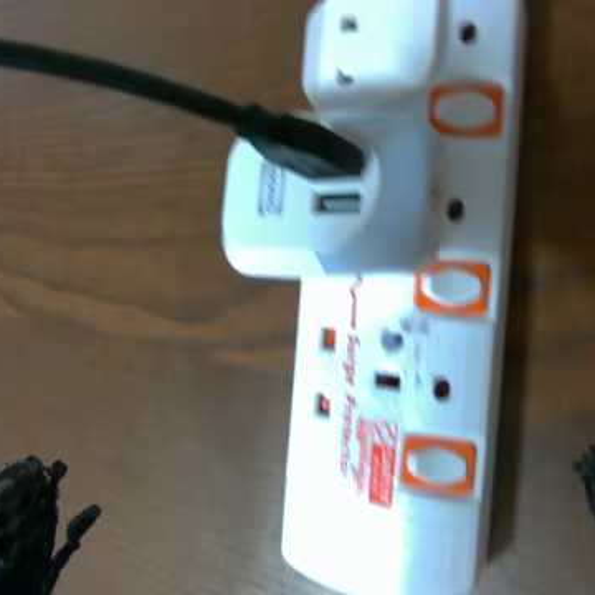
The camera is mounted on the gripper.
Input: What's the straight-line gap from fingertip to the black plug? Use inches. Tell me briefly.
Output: About 2.9 inches.
